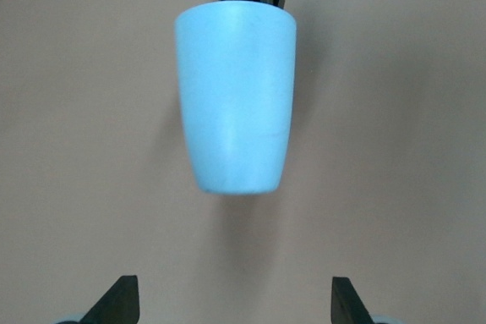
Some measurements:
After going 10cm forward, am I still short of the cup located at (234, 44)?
No
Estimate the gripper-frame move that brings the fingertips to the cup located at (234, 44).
0.2cm left, 13.7cm up and 4.7cm forward
